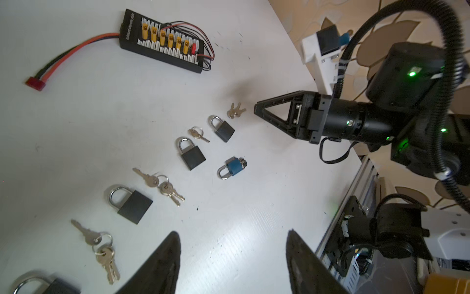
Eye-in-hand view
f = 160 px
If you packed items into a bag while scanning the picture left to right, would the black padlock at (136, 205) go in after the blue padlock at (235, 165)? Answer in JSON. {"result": "no"}
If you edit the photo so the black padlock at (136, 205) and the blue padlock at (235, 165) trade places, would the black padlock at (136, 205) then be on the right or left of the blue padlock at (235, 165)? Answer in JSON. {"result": "right"}
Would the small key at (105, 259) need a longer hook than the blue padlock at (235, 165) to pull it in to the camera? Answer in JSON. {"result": "no"}
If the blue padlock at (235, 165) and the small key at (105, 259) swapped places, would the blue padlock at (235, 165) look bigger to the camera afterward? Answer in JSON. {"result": "yes"}
